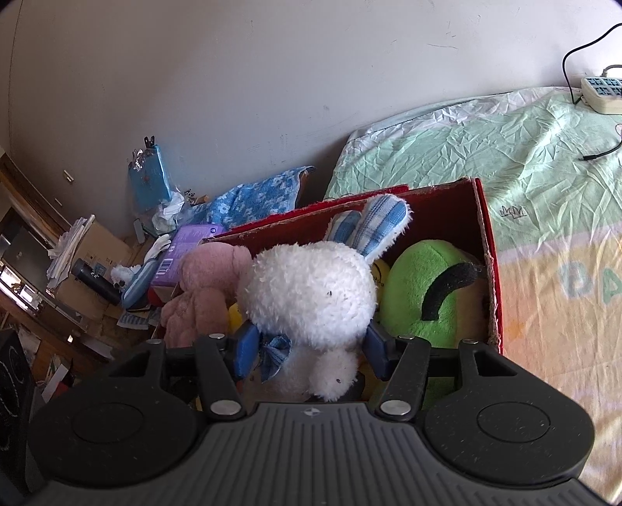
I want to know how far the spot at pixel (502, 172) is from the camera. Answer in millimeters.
311
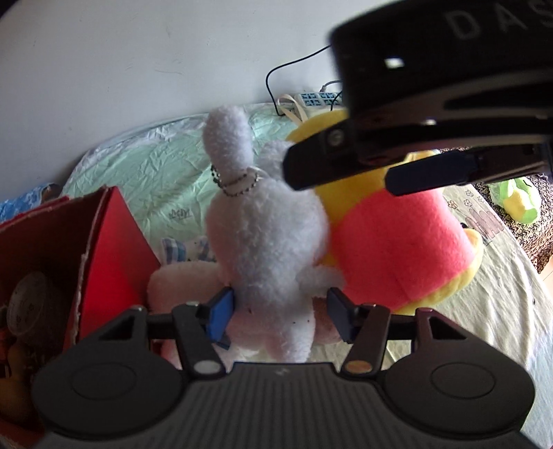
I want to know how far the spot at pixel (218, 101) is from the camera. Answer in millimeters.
496
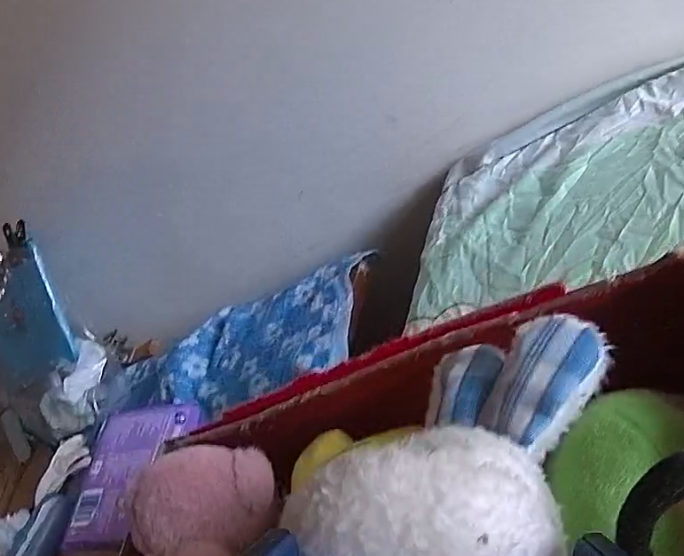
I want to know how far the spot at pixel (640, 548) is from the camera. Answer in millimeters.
136
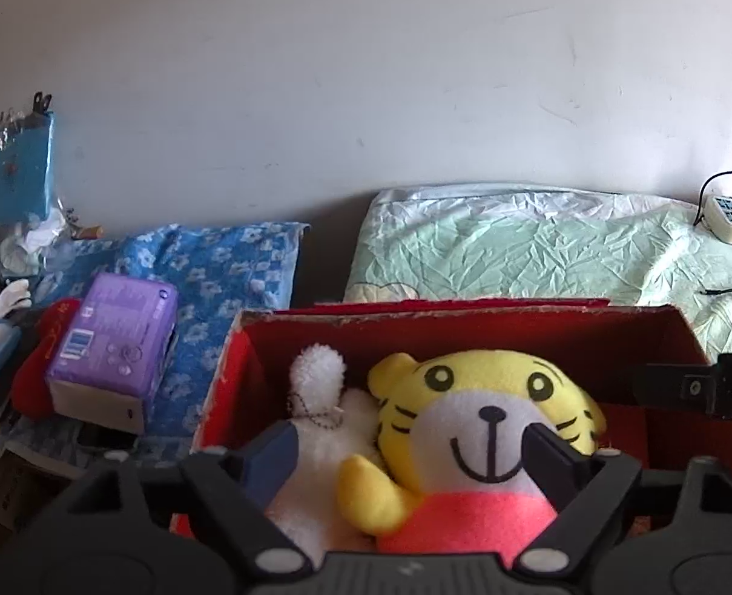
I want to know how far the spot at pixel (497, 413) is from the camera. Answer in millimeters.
199
